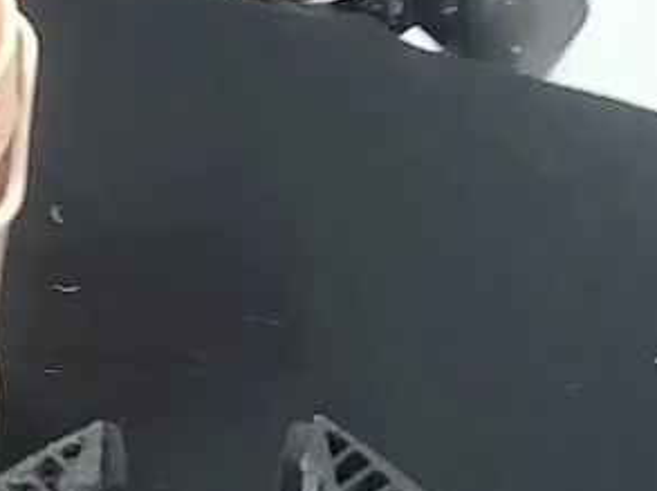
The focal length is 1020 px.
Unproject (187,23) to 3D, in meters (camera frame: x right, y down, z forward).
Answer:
(-0.063, -0.099, 0.452)

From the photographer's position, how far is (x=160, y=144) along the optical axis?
1.349 feet

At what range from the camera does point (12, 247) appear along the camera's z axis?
0.364 m

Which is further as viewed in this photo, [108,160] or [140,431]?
[108,160]

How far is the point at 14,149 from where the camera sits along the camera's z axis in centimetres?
21.7

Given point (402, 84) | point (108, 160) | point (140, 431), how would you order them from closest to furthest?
point (140, 431) < point (108, 160) < point (402, 84)

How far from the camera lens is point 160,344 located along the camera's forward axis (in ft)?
1.189

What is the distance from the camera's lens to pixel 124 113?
41.4 cm

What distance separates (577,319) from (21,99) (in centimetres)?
27.8

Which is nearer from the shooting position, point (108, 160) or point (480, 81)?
point (108, 160)

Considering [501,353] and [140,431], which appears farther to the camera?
[501,353]

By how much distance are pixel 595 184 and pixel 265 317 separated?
175mm

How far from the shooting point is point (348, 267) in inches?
16.02

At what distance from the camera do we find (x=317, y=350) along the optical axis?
1.253 ft

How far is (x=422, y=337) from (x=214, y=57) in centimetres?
15.3

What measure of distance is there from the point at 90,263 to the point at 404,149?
152 mm

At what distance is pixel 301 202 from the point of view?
1.368ft

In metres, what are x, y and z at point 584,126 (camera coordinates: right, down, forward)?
(0.116, -0.054, 0.490)

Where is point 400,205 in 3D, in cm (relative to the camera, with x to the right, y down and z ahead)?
(2.9, -1.7, 43.2)

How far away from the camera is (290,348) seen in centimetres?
37.9

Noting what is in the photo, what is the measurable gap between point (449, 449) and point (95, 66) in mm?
211

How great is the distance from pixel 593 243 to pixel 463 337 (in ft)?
0.276

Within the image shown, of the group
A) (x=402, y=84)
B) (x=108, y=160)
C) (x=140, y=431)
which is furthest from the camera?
(x=402, y=84)
